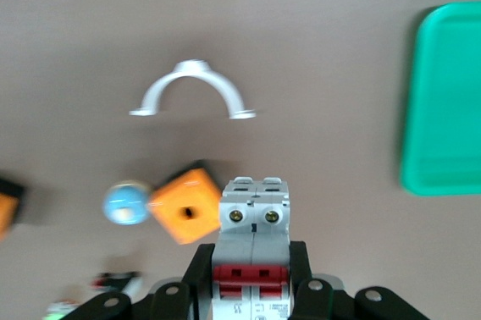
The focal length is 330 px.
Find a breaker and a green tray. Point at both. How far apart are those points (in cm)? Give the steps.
Breaker: pixel (251, 255), depth ≈ 14.6 cm
Green tray: pixel (472, 135), depth ≈ 47.5 cm
Offset across the image ≈ 30.7 cm
Depth offset = 47.5 - 14.6 = 32.9 cm
Total distance = sqrt(offset across the image^2 + depth offset^2) = sqrt(30.7^2 + 32.9^2) = 45.0 cm
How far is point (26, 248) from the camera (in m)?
0.518
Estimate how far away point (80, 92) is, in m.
0.431
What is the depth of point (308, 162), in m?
0.482
